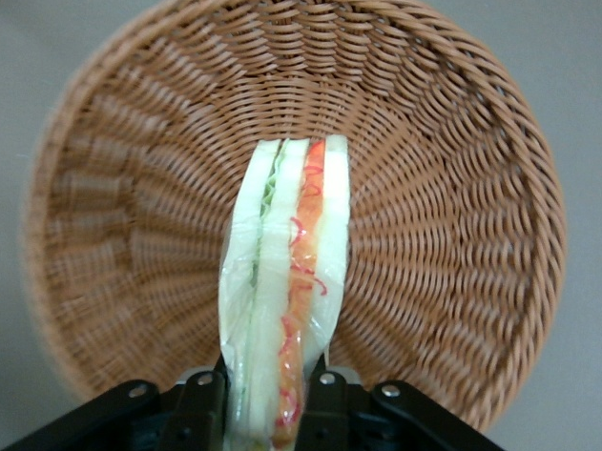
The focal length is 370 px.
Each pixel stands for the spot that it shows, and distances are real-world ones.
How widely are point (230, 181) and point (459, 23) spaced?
181mm

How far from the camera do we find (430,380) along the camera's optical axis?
0.23m

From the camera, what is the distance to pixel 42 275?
8.16 inches

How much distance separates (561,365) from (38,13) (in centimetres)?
42.8

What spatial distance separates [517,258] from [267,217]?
5.64 inches

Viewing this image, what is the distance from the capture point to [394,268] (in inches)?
9.28

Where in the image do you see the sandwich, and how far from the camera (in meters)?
(288, 276), 0.145 meters

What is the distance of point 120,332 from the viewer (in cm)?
23.3

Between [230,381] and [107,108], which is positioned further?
[107,108]

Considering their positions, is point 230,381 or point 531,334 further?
point 531,334

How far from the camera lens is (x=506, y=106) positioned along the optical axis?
0.19 m

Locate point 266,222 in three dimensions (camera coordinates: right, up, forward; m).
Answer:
(-0.014, 0.001, 0.156)

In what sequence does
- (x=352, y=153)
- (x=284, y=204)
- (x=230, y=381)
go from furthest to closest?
(x=352, y=153), (x=284, y=204), (x=230, y=381)

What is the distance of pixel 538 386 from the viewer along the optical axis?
257mm

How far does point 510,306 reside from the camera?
0.668 ft

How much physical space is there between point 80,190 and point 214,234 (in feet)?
0.27

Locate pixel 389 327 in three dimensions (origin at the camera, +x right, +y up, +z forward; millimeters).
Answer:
(58, -67, 239)

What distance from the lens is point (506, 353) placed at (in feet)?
0.66
